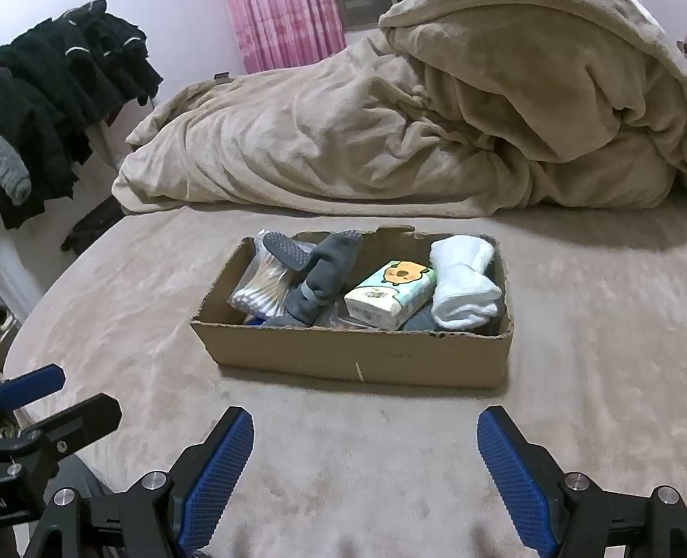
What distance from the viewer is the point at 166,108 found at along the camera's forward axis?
0.76 m

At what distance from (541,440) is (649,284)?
255 mm

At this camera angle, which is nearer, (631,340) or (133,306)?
(631,340)

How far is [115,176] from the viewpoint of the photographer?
163.4 cm

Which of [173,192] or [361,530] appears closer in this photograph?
[361,530]

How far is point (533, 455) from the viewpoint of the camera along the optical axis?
0.08m

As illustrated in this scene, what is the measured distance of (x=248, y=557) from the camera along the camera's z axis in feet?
0.62

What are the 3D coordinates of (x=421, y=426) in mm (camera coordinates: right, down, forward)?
(57, 110, 238)

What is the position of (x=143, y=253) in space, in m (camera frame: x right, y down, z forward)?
(-0.373, -0.055, 0.575)

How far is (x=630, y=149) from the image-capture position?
353 millimetres

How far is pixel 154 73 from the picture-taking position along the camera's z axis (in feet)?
4.83

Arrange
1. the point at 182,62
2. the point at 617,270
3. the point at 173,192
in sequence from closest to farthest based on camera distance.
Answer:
the point at 617,270 < the point at 173,192 < the point at 182,62

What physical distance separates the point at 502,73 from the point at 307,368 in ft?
1.18

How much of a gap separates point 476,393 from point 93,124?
75.26 inches

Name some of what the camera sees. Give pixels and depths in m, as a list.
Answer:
- cardboard box (359,356): 0.252 m
- tan bed cover (626,398): 0.200 m
- tissue pack (391,295): 0.259 m
- rolled white sock (464,282): 0.241 m
- heaped tan blanket (427,132): 0.436 m

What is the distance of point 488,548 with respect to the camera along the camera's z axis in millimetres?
158

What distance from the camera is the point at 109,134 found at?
1.40 metres

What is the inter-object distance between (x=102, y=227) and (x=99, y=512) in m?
1.72
